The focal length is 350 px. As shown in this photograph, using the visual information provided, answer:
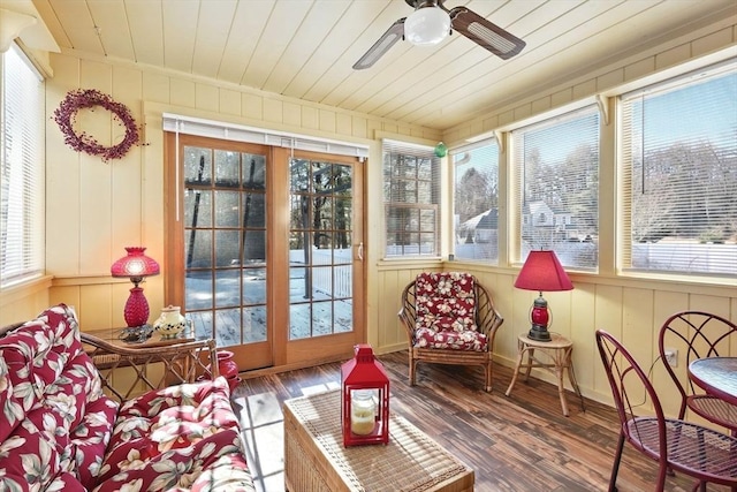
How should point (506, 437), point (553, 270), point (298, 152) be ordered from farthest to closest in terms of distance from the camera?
point (298, 152)
point (553, 270)
point (506, 437)

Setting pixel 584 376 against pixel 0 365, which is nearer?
pixel 0 365

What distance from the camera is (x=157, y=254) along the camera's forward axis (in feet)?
8.75

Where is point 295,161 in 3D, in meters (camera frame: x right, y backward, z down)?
(-0.68, -3.27, -0.79)

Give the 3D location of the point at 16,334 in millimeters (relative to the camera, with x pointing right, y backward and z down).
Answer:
(-1229, -1221, 310)

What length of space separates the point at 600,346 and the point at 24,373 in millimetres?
2213

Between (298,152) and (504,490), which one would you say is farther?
(298,152)

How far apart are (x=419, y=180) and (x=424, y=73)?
141 centimetres

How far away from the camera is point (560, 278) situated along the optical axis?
8.38 feet

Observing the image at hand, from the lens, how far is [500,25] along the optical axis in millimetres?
2129

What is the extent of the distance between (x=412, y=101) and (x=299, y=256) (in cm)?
181

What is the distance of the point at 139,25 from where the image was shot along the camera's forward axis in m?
2.12

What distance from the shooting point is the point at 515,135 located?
3314 mm

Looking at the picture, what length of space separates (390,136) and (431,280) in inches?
62.6

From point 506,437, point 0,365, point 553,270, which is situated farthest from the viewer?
point 553,270

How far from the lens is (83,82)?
2.43m

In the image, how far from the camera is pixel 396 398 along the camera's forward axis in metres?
2.72

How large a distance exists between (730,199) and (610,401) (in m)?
1.55

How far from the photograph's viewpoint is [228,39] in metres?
2.27

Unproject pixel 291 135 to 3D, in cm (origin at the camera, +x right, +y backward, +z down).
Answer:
(-70, -317, -100)

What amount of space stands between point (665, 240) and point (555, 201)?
33.0 inches

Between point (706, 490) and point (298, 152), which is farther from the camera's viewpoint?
point (298, 152)

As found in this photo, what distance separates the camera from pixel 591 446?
208 centimetres
